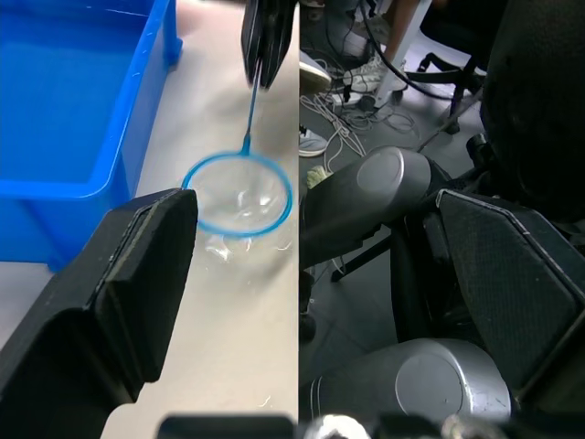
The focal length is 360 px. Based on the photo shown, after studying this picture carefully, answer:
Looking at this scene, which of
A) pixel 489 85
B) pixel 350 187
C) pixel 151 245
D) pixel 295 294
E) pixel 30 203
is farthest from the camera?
pixel 350 187

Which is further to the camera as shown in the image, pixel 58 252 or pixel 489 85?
pixel 489 85

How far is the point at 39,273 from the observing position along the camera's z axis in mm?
226

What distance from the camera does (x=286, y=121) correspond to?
35.2 centimetres

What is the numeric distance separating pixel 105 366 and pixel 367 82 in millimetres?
1460

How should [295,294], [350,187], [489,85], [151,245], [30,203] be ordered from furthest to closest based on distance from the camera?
[350,187] > [489,85] > [295,294] > [30,203] > [151,245]

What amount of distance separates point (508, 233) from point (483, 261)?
0.036 feet

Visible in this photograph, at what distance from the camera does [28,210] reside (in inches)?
7.14

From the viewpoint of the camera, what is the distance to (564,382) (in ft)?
0.20

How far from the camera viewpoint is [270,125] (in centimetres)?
34.5

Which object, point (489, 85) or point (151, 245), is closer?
point (151, 245)

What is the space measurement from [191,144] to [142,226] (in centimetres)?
24.8

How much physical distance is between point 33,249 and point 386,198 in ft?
1.12

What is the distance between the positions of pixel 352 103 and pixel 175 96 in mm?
1180

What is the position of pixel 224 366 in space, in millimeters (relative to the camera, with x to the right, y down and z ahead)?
(-40, 88, 214)

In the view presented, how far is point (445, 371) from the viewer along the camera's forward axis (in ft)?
1.03

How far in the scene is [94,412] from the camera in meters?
0.06

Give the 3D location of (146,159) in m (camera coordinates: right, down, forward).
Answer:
(-0.116, -0.048, 0.286)

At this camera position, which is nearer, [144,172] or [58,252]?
[58,252]

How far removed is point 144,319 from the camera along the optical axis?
63 millimetres

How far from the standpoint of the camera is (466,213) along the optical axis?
8.7cm

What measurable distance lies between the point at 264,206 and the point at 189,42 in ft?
0.76

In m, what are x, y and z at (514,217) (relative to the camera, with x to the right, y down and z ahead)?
(0.046, 0.000, 0.072)
